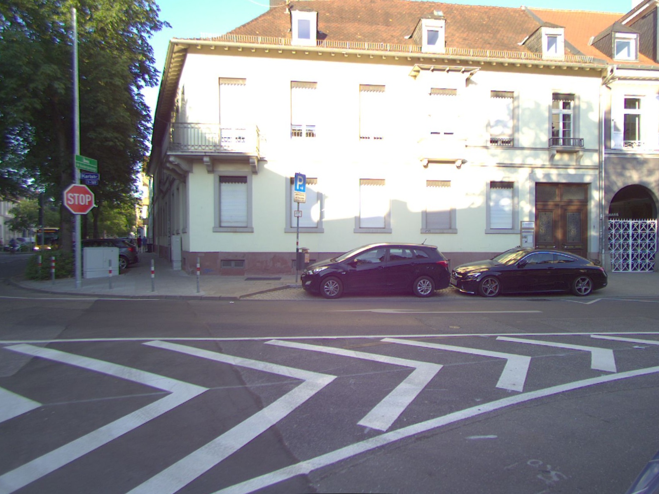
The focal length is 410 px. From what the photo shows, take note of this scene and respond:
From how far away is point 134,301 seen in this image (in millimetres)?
10366

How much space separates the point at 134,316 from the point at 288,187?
854cm

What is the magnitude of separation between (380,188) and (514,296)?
6754 mm

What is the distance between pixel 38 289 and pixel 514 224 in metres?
17.3

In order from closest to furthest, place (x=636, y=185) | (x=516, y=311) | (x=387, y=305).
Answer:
(x=516, y=311)
(x=387, y=305)
(x=636, y=185)

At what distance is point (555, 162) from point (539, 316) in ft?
34.8

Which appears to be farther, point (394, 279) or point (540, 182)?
point (540, 182)

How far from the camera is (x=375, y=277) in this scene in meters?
11.4

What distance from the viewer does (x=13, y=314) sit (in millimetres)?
8549

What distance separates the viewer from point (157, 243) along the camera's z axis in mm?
37499

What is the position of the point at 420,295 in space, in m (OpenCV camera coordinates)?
(2.62, 1.34, 11.59)

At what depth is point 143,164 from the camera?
34046mm

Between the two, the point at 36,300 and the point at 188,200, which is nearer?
the point at 36,300

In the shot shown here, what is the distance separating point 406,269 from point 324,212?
5.33 m

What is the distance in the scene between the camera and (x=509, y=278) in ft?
38.0

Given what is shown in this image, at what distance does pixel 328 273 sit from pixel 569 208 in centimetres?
1173

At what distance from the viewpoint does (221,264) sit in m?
15.7

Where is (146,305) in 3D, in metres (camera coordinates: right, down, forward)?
(-4.20, 1.31, 9.67)

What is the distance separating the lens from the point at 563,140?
16.6 meters

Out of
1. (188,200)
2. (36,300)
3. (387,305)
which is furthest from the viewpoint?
(188,200)

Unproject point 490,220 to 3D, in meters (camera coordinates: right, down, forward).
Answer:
(6.52, -1.06, 16.27)

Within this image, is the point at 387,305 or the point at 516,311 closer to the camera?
the point at 516,311

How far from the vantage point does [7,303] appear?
10172 millimetres
